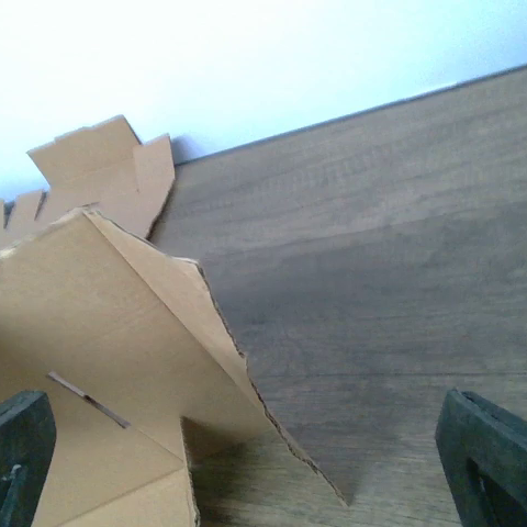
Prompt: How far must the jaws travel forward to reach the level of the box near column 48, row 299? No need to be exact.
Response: 6 centimetres or so.

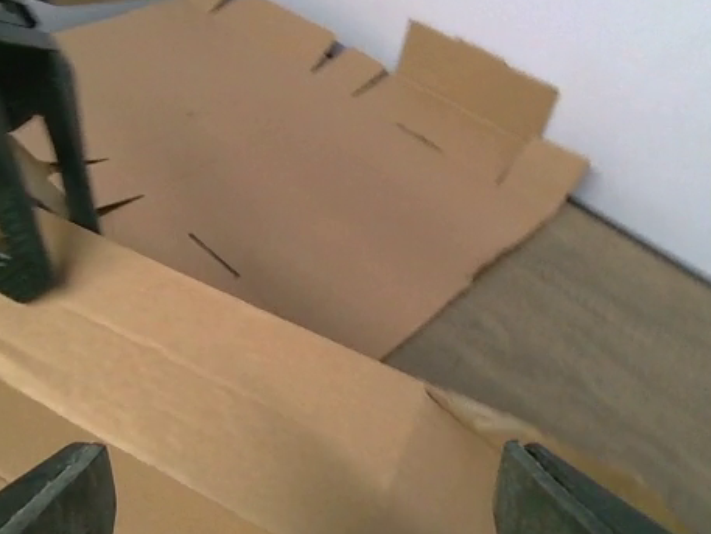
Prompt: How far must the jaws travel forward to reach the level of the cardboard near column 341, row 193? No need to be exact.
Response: 43 centimetres or so.

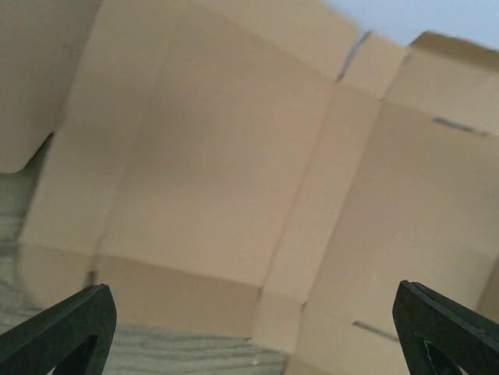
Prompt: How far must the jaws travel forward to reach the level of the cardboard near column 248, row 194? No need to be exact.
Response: 23 centimetres or so.

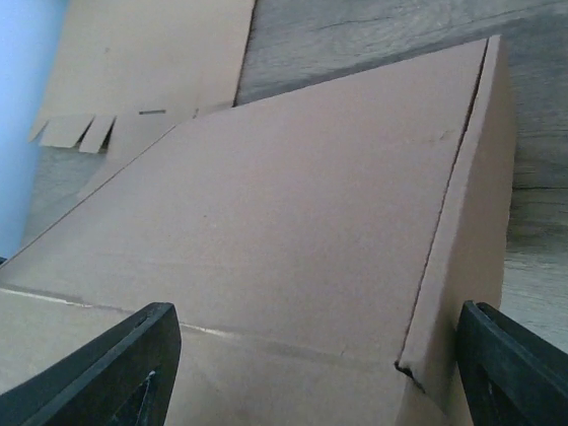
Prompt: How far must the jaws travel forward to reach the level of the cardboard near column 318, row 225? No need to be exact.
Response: 4 centimetres or so.

